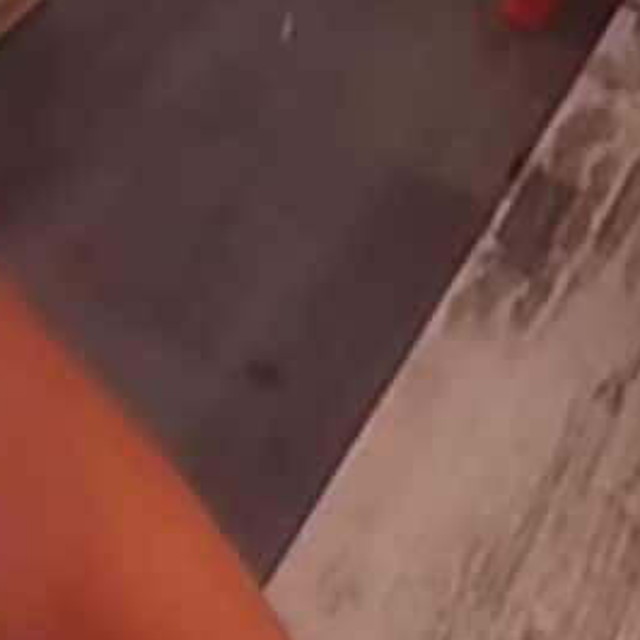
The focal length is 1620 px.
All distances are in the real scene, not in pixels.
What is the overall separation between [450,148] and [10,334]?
1.13 metres

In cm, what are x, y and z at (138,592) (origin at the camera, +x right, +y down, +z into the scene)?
(-5.1, 7.7, 46.5)

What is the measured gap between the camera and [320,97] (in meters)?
1.60

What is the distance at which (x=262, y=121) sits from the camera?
5.271ft

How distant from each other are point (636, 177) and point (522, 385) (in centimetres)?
11.8

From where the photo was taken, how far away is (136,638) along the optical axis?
463 millimetres

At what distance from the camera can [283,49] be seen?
5.414 ft

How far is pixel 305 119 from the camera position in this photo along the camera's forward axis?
1590 mm

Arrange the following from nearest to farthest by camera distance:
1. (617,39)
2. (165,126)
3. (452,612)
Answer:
1. (452,612)
2. (617,39)
3. (165,126)

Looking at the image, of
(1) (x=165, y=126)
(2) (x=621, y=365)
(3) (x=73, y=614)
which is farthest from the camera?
(1) (x=165, y=126)

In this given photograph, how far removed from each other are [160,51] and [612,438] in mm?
1088

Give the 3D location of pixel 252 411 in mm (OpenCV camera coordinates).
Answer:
(-62, 84, 1499)

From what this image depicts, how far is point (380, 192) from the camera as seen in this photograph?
157.9 centimetres

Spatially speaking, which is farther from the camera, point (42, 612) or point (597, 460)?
point (597, 460)

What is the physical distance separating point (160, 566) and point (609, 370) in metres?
0.23

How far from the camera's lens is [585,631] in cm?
57.2

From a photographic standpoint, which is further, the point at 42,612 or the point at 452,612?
the point at 452,612

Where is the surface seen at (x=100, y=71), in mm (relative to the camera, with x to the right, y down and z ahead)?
(-222, -252, 1626)

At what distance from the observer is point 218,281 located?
160.6cm

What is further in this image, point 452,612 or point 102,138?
point 102,138

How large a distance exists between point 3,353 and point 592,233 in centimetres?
27.9

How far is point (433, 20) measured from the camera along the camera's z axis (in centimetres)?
171.8

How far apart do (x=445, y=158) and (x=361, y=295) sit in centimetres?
15.9
